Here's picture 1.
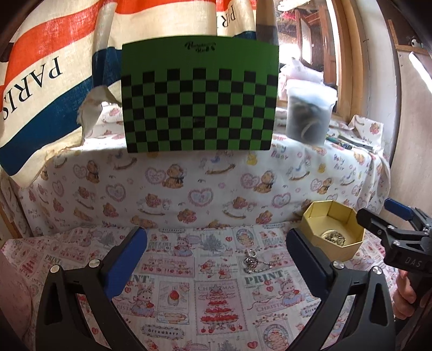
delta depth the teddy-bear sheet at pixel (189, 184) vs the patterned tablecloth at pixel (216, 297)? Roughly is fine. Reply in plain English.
The distance from the camera to the teddy-bear sheet at pixel (189, 184) minus the distance to the patterned tablecloth at pixel (216, 297) comes out to 7 centimeters.
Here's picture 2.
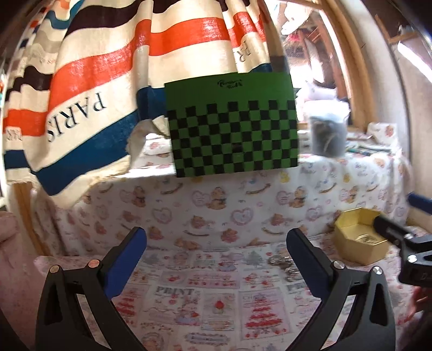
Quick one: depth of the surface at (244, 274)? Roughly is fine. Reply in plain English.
The distance between the lens and the surface at (244, 274) is 21 centimeters.
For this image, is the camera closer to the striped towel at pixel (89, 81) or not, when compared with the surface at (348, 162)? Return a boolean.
true
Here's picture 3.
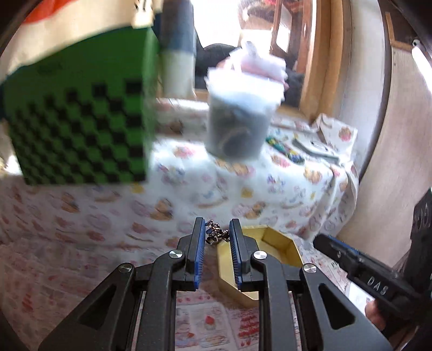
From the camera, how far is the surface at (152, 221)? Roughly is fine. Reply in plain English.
From the viewpoint of this photo, the surface at (152, 221) is 20 centimeters away.
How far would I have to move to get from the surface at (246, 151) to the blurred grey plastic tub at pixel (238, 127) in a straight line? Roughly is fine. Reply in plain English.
Straight-line distance, the surface at (246, 151) to the blurred grey plastic tub at pixel (238, 127): 3 centimeters.
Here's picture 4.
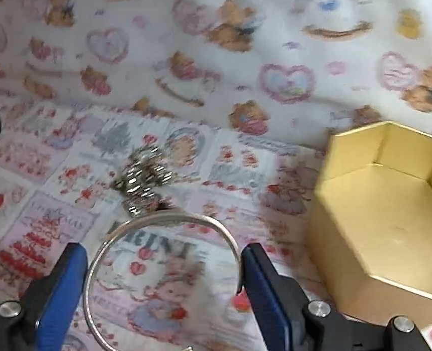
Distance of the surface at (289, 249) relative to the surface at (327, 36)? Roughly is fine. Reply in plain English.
distance from the surface at (327, 36) to the surface at (289, 249) is roughly 12 centimeters
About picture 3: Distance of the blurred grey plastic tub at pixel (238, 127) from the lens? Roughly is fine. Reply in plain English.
The blurred grey plastic tub at pixel (238, 127) sits 18 centimeters from the camera.
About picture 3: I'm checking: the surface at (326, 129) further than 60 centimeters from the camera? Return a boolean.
false
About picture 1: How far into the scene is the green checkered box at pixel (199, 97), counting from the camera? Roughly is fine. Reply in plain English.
The picture puts the green checkered box at pixel (199, 97) at a depth of 16 centimeters.
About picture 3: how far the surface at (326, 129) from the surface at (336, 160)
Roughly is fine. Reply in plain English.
From the surface at (326, 129) to the surface at (336, 160) it is 8 centimeters.
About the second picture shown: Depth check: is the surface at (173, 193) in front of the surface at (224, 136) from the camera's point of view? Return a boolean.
false
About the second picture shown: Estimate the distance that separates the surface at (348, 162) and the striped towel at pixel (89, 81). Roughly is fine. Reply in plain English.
The surface at (348, 162) and the striped towel at pixel (89, 81) are 47 centimeters apart.
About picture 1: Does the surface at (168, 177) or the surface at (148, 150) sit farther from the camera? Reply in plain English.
Ranking the surface at (168, 177) and the surface at (148, 150) by depth, the farther comes out as the surface at (168, 177).
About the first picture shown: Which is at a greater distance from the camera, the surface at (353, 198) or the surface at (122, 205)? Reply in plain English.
Of the two, the surface at (353, 198) and the surface at (122, 205), the farther is the surface at (353, 198).
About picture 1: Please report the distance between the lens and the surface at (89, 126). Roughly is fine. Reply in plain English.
The estimated depth of the surface at (89, 126) from the camera is 18 centimeters.
